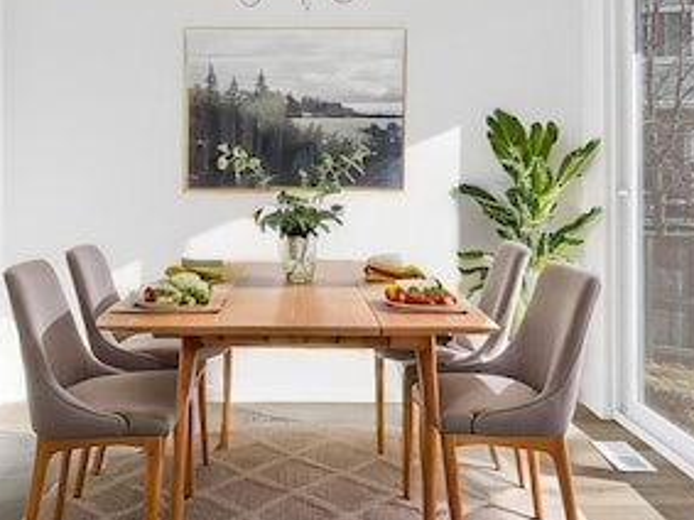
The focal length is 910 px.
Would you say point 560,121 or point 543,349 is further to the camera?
point 560,121

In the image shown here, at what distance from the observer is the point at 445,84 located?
15.3ft

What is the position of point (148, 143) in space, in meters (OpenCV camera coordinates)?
(-1.04, -0.61, 4.63)

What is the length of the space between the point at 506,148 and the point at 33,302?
8.73 ft

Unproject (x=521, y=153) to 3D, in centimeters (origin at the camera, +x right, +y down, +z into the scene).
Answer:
(86, -53, 451)

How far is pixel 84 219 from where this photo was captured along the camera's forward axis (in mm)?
4639

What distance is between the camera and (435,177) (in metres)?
4.71

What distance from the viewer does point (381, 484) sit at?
3.39m

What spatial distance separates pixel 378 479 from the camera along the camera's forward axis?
345 centimetres

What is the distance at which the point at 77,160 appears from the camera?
462 cm

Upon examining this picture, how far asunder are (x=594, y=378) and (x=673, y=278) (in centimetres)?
87

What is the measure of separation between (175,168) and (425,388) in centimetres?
255

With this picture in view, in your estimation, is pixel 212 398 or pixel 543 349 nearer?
pixel 543 349

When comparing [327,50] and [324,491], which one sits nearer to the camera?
[324,491]

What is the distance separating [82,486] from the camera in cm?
322

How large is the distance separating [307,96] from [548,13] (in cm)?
132

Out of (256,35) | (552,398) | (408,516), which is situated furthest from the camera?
(256,35)

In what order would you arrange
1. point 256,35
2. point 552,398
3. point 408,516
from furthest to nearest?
point 256,35 → point 408,516 → point 552,398

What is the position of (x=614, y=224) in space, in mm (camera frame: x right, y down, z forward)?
(1258, -178, 4373)

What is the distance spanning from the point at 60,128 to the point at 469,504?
110 inches

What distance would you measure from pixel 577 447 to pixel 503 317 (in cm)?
90

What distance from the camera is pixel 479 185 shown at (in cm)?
473

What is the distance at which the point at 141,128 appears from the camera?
15.2 feet
